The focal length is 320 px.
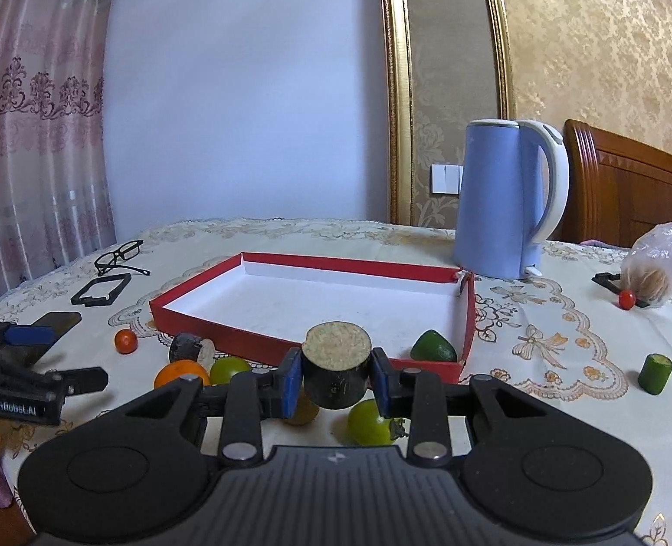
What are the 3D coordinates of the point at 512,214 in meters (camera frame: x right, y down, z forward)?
(0.248, -0.084, 0.406)

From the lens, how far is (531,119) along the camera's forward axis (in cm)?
86.6

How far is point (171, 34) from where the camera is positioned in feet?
3.059

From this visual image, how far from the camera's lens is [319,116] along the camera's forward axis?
3.315 feet

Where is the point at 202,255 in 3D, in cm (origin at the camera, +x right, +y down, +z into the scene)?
(-25.3, -3.3, 58.3)

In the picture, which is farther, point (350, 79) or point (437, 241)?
point (350, 79)

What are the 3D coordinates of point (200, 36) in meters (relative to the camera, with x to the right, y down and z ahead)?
(-0.521, -0.918, 0.933)

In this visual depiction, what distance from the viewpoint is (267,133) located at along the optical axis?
1.047m

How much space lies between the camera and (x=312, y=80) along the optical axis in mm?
969

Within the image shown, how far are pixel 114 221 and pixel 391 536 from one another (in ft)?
5.269

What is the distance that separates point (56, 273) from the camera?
1.779 feet

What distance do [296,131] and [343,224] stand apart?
47.9cm

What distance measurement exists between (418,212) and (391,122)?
0.965 feet

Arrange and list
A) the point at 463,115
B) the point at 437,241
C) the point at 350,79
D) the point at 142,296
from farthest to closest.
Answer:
the point at 350,79 → the point at 463,115 → the point at 437,241 → the point at 142,296

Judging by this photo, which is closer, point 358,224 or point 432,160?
point 358,224

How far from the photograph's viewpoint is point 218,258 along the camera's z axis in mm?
567

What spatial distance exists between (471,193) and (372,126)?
671mm

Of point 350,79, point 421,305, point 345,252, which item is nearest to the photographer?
point 421,305

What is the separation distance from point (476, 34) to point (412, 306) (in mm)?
973

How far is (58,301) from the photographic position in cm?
39.6

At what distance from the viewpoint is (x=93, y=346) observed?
0.289m

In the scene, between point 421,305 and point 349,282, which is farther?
point 349,282

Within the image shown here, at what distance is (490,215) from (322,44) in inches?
35.35
